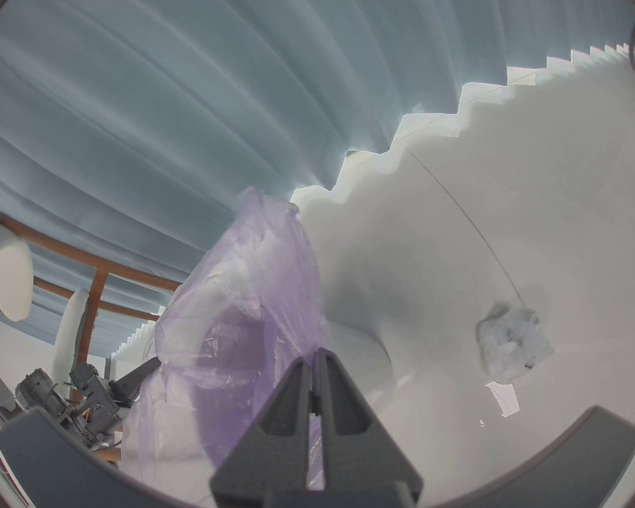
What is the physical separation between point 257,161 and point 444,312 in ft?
1.727

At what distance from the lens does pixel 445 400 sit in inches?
9.23

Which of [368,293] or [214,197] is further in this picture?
[214,197]

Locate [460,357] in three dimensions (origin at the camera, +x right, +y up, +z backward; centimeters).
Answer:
(21.9, -15.8, -24.8)

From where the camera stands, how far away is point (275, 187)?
21.20 inches

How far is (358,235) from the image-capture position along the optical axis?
0.434 m

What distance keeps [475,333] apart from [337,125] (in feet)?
1.661

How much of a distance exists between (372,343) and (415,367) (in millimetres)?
85

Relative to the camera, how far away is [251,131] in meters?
0.392

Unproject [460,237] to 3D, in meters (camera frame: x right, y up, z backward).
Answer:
(0.253, 0.028, -0.310)

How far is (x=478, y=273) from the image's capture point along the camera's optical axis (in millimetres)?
275

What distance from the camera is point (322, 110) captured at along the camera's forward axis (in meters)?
0.404

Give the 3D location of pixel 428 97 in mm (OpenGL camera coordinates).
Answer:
(261, 368, -363)

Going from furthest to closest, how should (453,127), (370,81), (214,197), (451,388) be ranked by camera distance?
1. (214,197)
2. (453,127)
3. (370,81)
4. (451,388)

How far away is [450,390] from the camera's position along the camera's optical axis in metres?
0.236

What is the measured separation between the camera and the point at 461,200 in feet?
1.079

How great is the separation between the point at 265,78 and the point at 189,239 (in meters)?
0.444

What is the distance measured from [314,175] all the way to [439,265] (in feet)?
1.120

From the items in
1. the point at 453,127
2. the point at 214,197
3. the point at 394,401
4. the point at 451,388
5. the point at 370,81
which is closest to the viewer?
the point at 451,388

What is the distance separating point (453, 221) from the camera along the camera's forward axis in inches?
12.82

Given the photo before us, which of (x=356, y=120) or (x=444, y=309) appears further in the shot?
(x=356, y=120)

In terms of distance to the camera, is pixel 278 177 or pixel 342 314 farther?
pixel 278 177

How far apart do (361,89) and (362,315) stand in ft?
1.405
